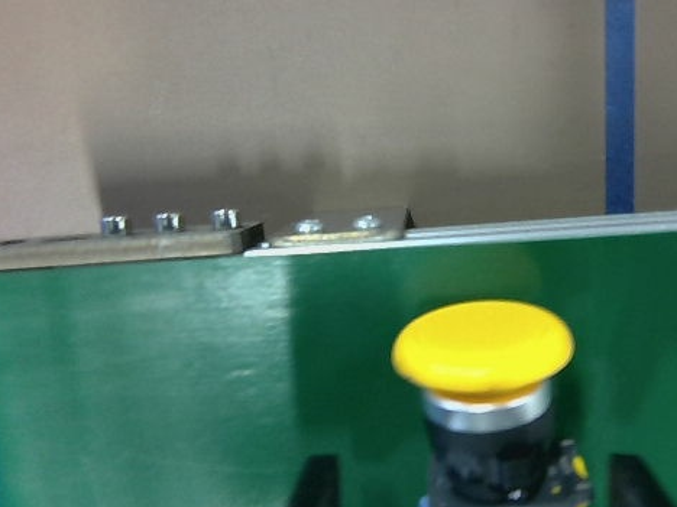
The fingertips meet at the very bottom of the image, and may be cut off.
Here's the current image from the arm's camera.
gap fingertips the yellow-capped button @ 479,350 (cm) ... 3.6
